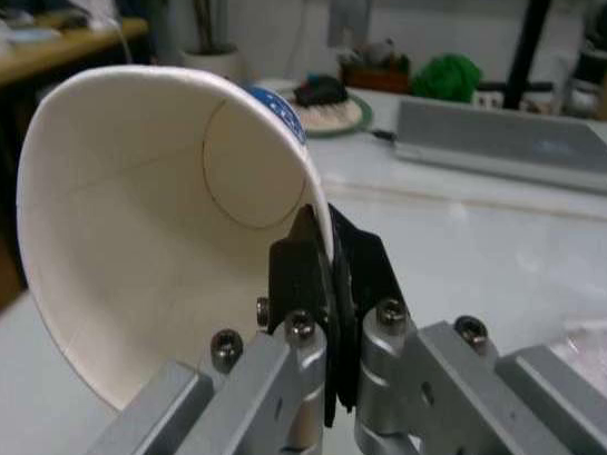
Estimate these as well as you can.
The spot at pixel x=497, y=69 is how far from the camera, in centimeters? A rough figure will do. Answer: about 216 cm
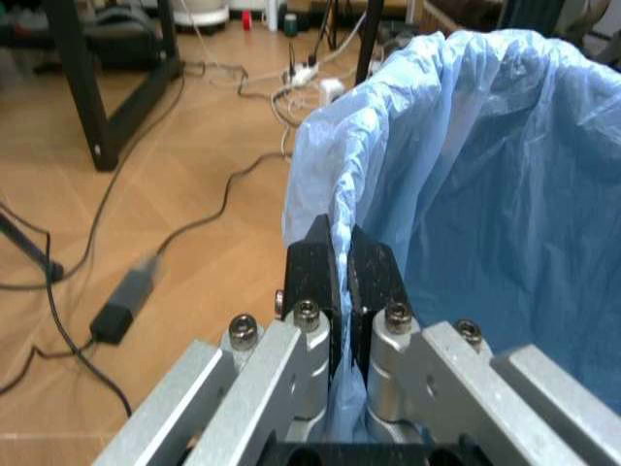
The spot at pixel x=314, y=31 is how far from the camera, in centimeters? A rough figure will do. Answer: about 220 cm
